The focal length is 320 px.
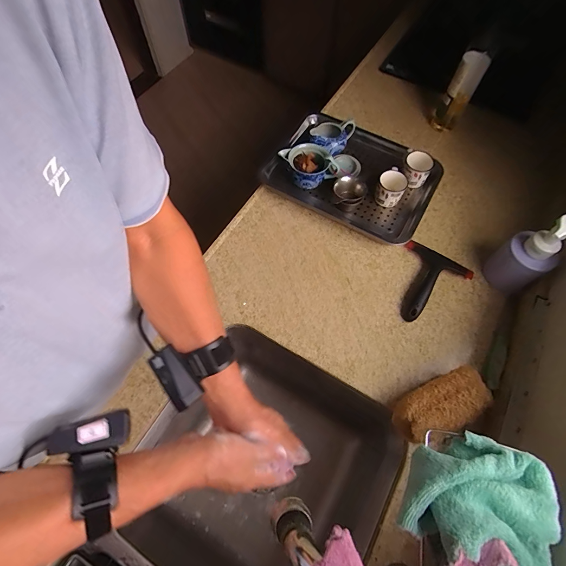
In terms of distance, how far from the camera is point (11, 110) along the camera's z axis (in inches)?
7.17

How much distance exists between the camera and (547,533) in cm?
28.0

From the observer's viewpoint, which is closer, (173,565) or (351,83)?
(173,565)

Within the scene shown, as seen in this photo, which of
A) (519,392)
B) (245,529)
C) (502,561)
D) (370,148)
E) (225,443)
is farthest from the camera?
(370,148)

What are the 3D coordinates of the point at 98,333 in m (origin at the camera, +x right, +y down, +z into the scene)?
(-0.194, 0.053, 0.341)

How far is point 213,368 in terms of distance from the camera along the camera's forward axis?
38.3cm

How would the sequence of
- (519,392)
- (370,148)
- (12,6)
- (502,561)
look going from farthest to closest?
(370,148) > (519,392) > (502,561) > (12,6)

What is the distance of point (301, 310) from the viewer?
2.026 feet

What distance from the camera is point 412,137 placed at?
80.3cm

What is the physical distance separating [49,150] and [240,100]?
7.221 ft

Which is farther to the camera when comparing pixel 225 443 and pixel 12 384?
pixel 225 443

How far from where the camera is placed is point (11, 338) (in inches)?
9.31

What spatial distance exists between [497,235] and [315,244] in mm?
378

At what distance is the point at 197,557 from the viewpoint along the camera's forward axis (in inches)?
23.03

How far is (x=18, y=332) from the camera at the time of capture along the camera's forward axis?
9.43 inches

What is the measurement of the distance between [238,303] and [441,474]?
423 mm

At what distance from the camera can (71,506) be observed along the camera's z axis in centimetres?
27.9

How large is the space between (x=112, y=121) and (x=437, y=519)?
40.7 centimetres

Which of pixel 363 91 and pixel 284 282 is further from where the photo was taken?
pixel 363 91

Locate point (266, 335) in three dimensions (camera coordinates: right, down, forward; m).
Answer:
(-0.030, 0.096, 0.597)

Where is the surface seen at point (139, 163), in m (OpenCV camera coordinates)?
(-0.124, -0.102, 0.278)

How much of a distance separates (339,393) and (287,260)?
0.277 m

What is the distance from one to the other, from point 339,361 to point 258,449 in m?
0.247
